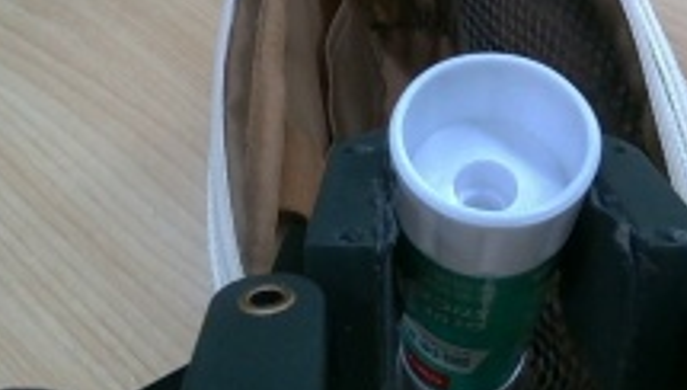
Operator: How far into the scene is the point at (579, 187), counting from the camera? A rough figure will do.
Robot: The point at (579, 187) sits about 3in away.
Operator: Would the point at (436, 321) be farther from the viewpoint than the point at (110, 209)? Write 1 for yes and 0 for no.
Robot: 0
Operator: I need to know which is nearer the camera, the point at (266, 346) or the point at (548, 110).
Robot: The point at (266, 346) is nearer the lens.
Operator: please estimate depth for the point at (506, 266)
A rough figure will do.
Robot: Its depth is about 3in.
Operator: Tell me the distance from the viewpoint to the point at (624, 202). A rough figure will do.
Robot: Maybe 3in.
